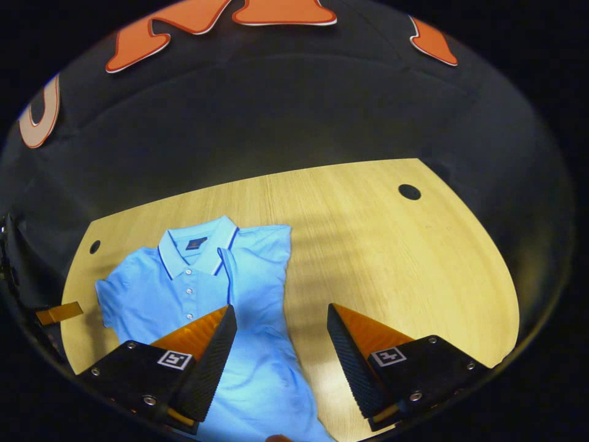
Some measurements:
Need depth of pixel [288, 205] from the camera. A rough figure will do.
14 inches.

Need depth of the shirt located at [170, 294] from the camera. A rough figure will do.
10 inches.

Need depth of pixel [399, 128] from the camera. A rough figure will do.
13 inches.

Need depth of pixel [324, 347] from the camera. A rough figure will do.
7 inches.

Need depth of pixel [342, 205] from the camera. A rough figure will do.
14 inches.

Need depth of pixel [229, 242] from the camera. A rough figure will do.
12 inches.

